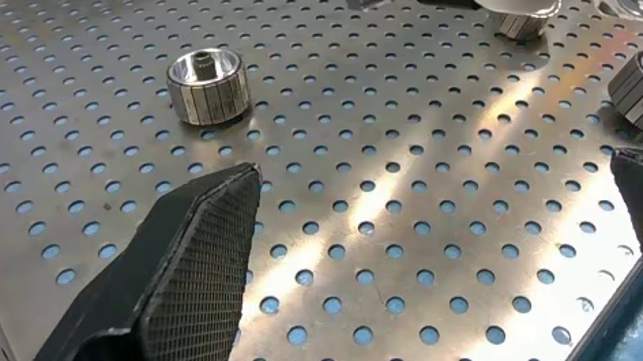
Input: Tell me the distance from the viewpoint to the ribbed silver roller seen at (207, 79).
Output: roughly 26.4 cm
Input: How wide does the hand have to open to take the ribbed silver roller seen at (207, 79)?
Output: roughly 3.5 cm
